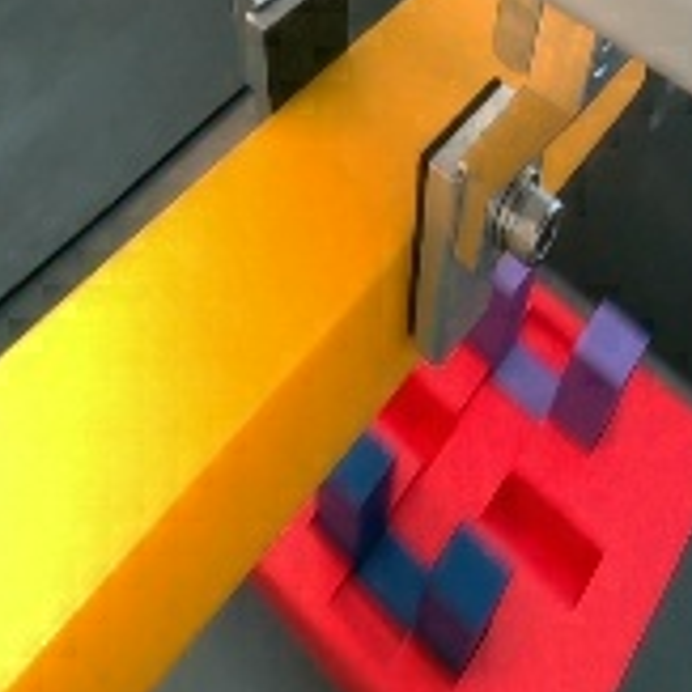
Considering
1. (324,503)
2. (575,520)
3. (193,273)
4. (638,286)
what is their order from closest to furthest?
1. (193,273)
2. (324,503)
3. (575,520)
4. (638,286)

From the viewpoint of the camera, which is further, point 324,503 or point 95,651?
point 324,503

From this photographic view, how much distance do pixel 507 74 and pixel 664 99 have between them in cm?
31.5

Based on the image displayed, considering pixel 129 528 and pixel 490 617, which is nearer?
pixel 129 528

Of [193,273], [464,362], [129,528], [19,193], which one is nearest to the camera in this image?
[129,528]

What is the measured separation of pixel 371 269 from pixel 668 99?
1.191 ft

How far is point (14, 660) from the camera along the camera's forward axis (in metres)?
0.090

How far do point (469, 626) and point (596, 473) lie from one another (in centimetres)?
13.8

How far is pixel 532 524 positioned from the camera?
0.407 metres

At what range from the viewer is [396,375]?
5.92 inches

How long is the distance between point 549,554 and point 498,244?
0.324 meters

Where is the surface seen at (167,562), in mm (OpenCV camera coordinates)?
(-29, 27, 107)

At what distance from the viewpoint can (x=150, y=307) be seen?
0.119 meters

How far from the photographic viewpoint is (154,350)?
0.375 feet

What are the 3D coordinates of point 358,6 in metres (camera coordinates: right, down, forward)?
(0.011, -0.214, 0.567)

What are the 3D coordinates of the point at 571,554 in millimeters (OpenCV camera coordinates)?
(134, 93, 392)

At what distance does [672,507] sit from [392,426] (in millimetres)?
173

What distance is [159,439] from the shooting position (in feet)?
0.349

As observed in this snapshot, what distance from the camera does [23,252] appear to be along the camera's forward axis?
51.4 cm

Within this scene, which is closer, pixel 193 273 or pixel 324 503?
pixel 193 273

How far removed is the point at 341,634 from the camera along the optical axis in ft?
1.136

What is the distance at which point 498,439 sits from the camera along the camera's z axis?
412 millimetres
